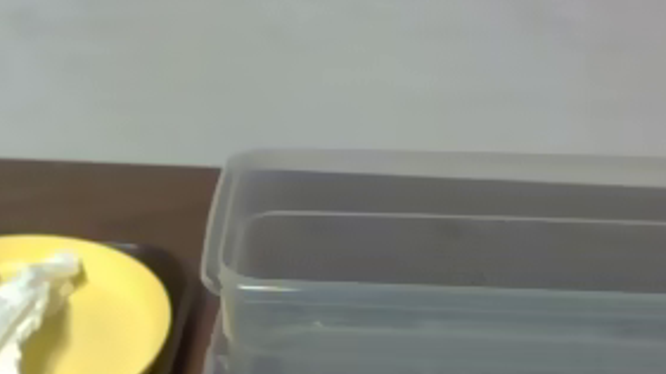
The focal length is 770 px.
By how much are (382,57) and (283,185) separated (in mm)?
234

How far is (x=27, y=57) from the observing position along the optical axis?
1.923 ft

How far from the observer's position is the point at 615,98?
604 mm

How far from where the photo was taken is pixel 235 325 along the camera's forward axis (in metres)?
0.281

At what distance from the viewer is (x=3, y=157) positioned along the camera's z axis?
61.8cm

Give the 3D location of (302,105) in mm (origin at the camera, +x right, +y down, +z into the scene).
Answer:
(-26, -62, 604)

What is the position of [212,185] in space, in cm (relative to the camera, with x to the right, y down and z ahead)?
(-9.4, 0.0, 58.7)

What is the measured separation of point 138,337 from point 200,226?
15.0cm

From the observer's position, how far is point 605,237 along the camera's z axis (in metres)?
0.410

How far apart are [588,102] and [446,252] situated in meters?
0.255

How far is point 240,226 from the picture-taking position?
348mm

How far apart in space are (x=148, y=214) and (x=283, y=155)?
193 mm

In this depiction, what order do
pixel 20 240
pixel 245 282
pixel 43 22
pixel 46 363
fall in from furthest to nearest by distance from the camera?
pixel 43 22 → pixel 20 240 → pixel 46 363 → pixel 245 282

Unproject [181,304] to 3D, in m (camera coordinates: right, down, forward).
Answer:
(-0.086, 0.066, 0.425)

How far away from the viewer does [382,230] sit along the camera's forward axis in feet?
1.309

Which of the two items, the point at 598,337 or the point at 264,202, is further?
the point at 264,202

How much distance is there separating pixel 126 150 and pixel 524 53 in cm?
31.3

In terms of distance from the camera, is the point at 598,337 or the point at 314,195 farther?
the point at 314,195

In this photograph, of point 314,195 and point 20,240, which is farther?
point 20,240

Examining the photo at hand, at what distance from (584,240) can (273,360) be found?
0.194 meters

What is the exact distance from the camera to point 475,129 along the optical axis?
0.611 meters

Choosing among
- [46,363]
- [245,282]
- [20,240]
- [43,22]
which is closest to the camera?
[245,282]

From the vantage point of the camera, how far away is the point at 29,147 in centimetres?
61.5
